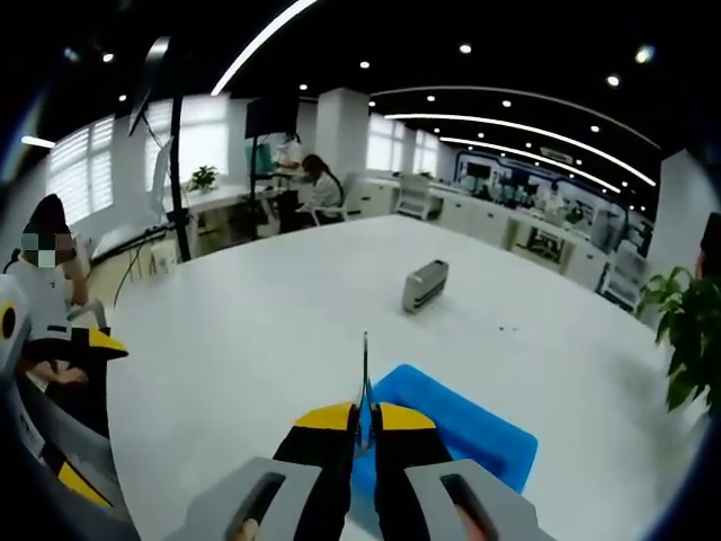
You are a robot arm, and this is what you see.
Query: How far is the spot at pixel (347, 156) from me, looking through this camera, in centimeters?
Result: 375.5cm, roughly.
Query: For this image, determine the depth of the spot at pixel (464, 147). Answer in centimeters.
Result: Its depth is about 520.2cm.
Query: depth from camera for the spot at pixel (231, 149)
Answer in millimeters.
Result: About 3264mm from the camera.
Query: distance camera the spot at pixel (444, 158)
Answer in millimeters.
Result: The camera is 5469mm from the spot at pixel (444, 158).
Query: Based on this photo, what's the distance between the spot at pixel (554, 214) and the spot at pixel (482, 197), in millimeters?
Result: Best guess: 1769mm.
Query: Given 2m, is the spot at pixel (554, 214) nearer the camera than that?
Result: no
